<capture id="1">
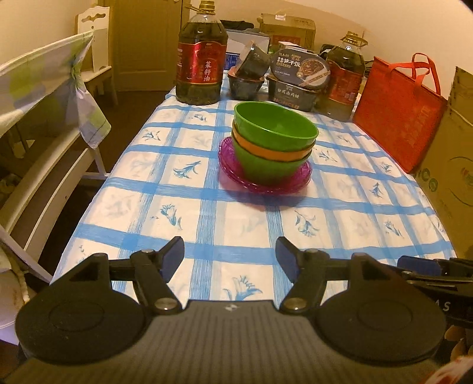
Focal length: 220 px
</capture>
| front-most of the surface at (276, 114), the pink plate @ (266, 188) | the pink plate @ (266, 188) |
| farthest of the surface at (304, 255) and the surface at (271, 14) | the surface at (271, 14) |
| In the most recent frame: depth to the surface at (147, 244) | 30cm |
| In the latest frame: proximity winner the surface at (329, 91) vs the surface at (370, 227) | the surface at (370, 227) |
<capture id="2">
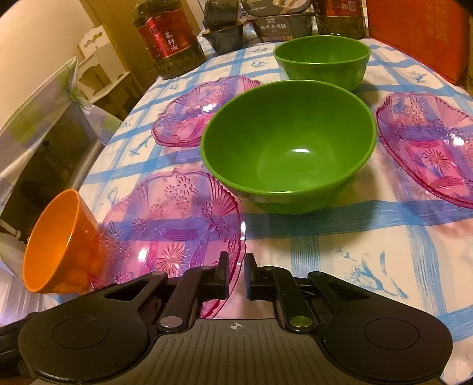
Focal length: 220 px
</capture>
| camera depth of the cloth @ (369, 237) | 17cm |
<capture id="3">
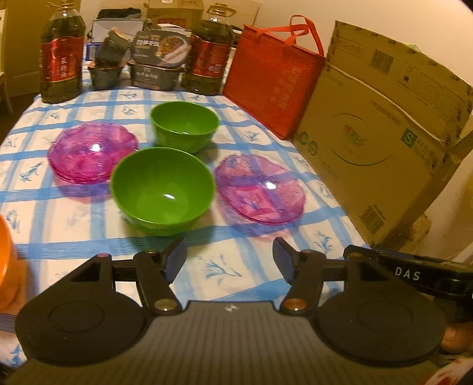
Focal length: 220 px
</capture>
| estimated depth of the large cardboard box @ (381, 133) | 37cm |
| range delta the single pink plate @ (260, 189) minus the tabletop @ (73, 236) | 19cm |
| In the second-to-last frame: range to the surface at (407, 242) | 15cm |
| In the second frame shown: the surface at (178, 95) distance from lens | 46cm |
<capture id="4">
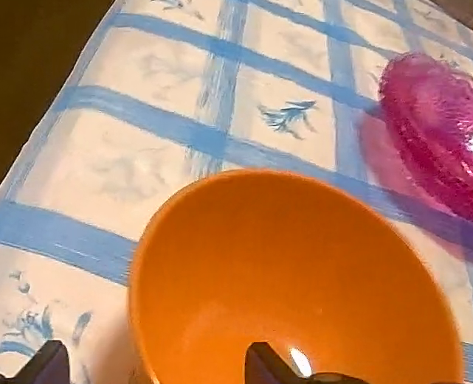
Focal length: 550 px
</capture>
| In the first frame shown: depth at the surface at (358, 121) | 72cm |
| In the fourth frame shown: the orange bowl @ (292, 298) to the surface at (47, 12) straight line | 120cm |
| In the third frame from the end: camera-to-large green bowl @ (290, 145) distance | 23cm |
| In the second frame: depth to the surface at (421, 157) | 19cm |
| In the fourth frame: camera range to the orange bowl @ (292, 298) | 27cm |
